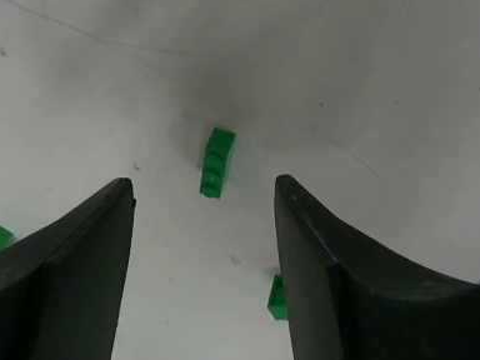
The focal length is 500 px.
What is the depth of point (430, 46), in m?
0.12
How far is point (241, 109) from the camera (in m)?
0.16
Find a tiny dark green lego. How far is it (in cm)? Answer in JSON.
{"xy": [220, 143], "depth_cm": 16.4}
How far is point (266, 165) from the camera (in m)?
0.17
